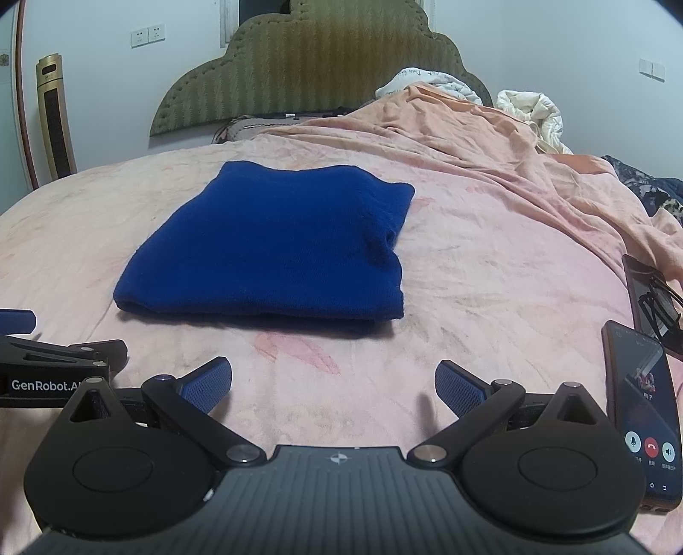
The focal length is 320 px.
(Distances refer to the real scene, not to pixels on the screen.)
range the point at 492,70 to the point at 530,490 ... 248.9 centimetres.
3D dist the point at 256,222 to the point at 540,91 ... 222.3 centimetres.
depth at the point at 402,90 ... 73.7 centimetres.
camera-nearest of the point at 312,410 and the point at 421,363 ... The point at 312,410.
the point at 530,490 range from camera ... 4.0 centimetres.
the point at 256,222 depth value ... 25.9 centimetres.
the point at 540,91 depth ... 147.7 centimetres.
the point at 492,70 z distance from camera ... 166.6 centimetres.
